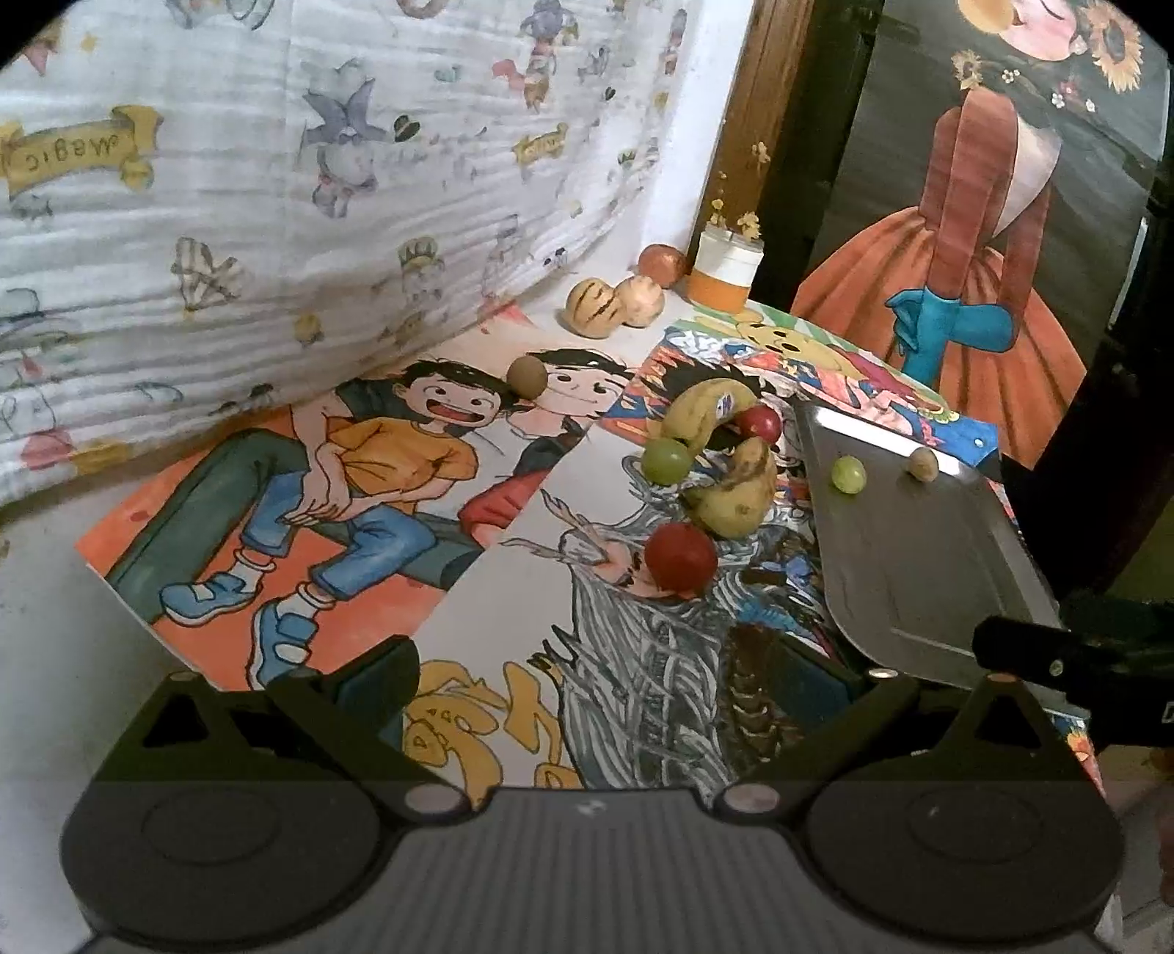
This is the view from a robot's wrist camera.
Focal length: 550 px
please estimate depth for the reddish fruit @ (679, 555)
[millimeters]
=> 224 millimeters
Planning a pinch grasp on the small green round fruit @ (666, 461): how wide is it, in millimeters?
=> 27 millimeters
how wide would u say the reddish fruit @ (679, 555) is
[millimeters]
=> 32 millimeters
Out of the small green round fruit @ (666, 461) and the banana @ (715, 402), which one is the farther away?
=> the banana
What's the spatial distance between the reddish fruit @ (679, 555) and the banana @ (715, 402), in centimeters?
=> 14.7 centimeters
